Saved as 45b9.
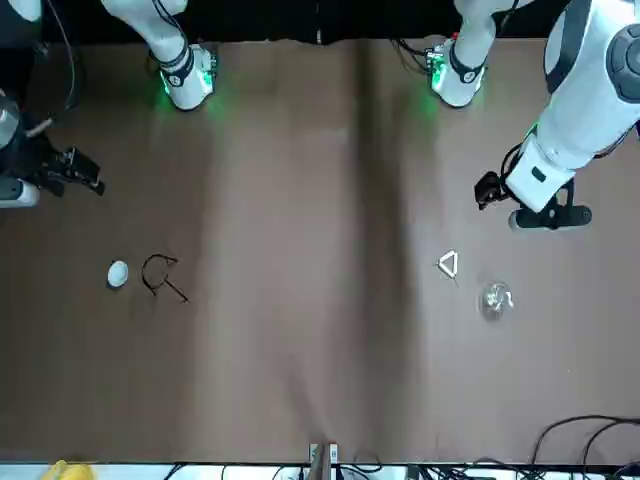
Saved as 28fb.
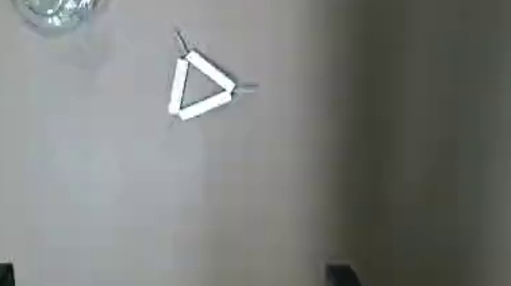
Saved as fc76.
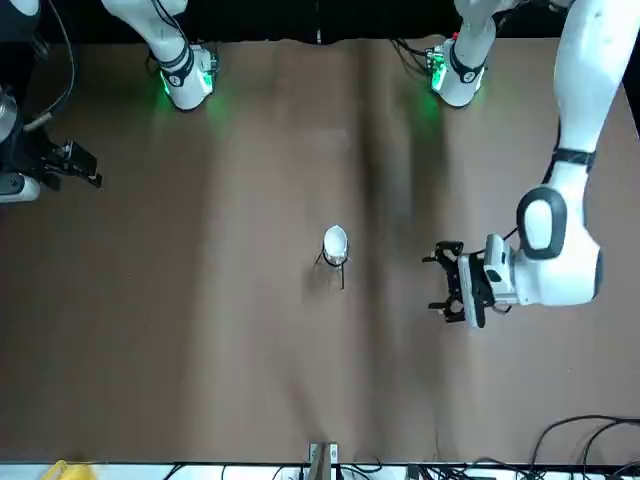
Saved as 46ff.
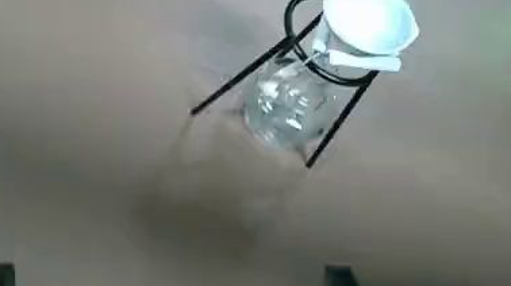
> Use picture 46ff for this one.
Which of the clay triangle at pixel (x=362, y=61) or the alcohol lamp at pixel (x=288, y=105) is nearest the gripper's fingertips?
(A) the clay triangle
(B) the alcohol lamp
(A)
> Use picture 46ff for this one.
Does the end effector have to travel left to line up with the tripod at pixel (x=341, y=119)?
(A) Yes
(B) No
(B)
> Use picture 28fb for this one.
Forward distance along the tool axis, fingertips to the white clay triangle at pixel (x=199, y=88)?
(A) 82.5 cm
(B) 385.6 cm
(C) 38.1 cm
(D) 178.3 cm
(C)
